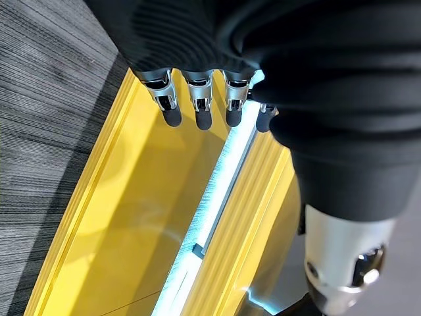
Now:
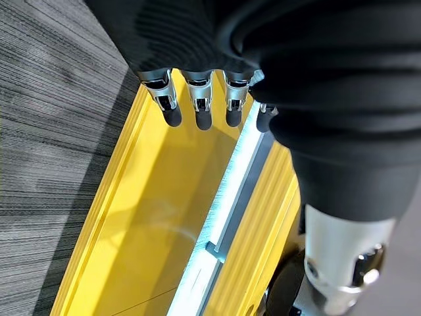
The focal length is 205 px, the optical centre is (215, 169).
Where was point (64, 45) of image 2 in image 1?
[45, 37]
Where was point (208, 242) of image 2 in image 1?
[195, 244]
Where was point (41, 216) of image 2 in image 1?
[16, 215]
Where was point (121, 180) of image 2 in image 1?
[100, 178]
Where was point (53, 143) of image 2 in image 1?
[30, 139]
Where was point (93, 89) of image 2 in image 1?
[74, 84]
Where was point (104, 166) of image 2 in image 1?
[83, 164]
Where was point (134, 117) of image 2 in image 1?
[116, 112]
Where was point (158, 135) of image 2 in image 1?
[142, 132]
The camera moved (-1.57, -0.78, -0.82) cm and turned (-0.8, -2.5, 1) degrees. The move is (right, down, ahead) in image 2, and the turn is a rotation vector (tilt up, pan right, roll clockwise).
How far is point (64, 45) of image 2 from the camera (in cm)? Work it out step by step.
Same point in image 1: (45, 37)
Lens distortion: small
Corrected for the turn = (45, 37) rotated by (0.8, 2.5, -1) degrees = (56, 40)
Disparity in x = 56 - 64 = -8 px, too small to triangulate
Estimated depth ≈ 47.2 cm
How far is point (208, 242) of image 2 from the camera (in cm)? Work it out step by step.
Same point in image 1: (195, 244)
Lens distortion: small
Corrected for the turn = (195, 244) rotated by (0.8, 2.5, -1) degrees = (205, 241)
Disparity in x = 205 - 208 = -3 px, too small to triangulate
Estimated depth ≈ 100.9 cm
